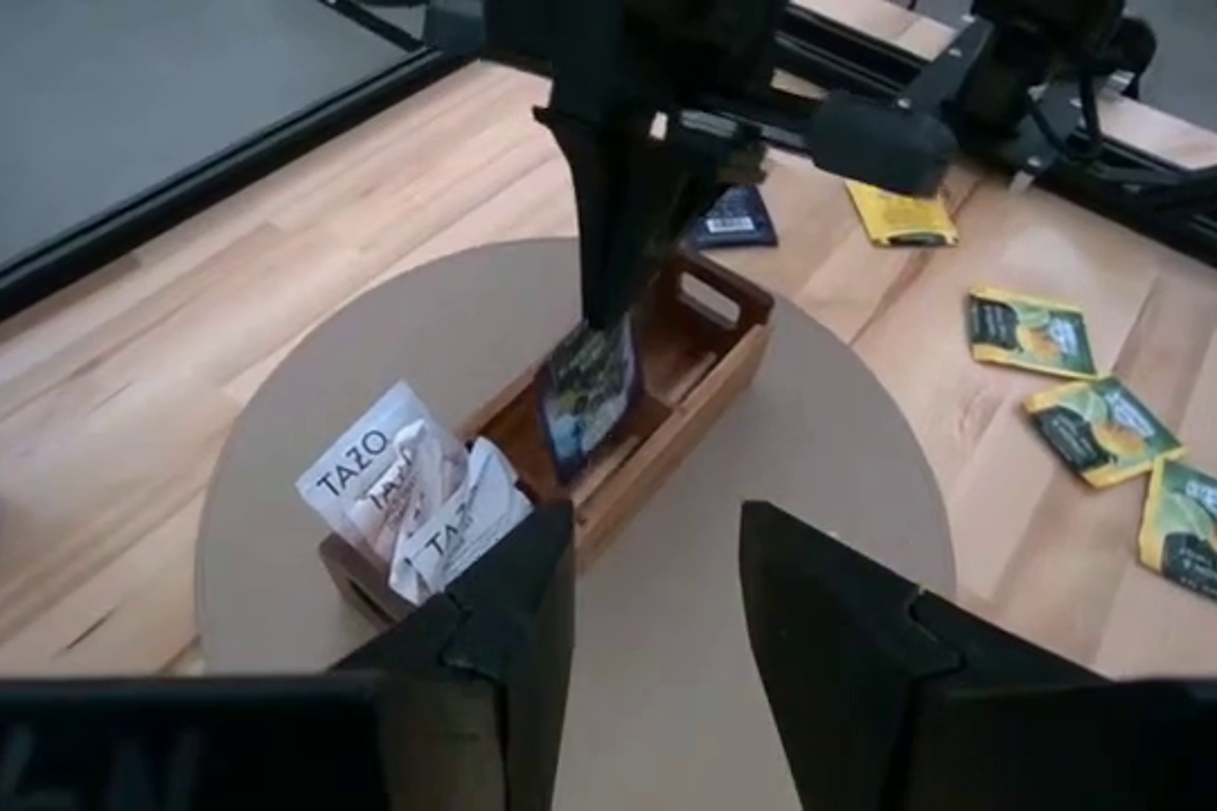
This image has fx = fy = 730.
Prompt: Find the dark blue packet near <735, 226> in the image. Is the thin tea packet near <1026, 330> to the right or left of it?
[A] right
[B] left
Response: [A]

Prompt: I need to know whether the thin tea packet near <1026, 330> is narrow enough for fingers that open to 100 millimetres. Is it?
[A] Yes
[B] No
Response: [A]

